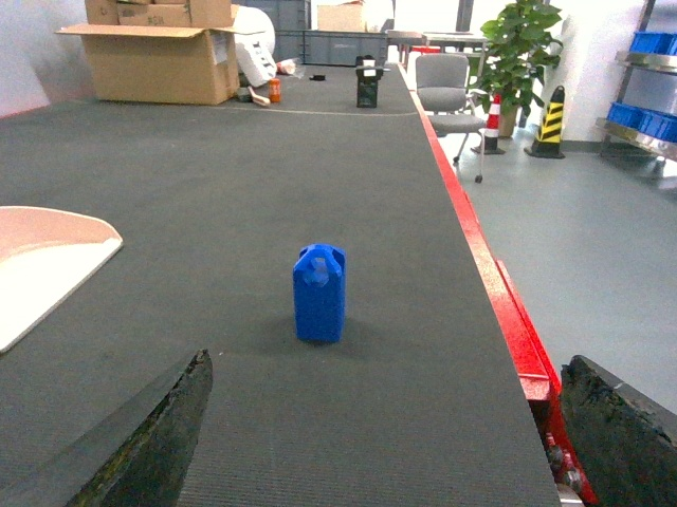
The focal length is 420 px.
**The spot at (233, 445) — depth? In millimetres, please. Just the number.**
320

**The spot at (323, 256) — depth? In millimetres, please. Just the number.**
386

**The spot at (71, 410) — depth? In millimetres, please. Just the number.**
344

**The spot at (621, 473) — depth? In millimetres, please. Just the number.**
81

